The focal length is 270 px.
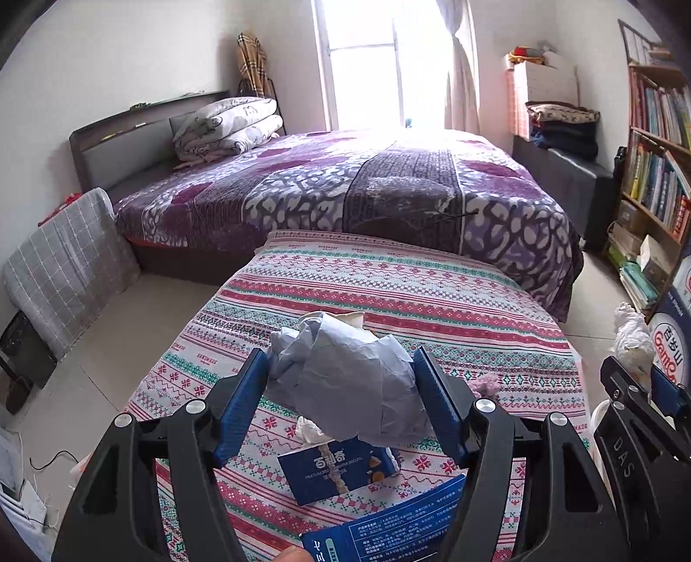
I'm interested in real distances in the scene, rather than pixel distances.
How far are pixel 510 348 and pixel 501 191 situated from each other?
41.1cm

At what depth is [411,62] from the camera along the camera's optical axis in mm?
1815

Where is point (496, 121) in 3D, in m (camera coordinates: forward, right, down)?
(1.820, 1.350, -1.425)

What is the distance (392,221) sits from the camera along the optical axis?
560 millimetres

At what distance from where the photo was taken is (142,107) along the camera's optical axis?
1096 mm

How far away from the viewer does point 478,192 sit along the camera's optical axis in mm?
535

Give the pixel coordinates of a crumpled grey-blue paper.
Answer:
(346,381)

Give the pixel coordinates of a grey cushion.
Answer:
[66, 267]

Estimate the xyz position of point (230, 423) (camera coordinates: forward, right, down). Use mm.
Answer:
(68, -35, 43)

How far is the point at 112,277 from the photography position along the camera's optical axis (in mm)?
922

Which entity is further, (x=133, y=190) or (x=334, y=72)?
(x=334, y=72)

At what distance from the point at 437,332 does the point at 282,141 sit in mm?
1721

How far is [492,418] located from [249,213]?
71.3 cm

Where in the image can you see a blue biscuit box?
(338, 468)

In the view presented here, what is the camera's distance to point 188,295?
91.5 centimetres

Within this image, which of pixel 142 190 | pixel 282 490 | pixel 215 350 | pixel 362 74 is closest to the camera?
pixel 282 490

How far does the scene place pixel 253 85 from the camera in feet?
6.251

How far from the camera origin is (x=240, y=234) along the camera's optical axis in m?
0.701

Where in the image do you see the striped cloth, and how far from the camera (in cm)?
[390, 284], 42.8 cm

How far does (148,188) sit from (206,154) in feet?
1.501

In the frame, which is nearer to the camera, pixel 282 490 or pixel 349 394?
pixel 349 394
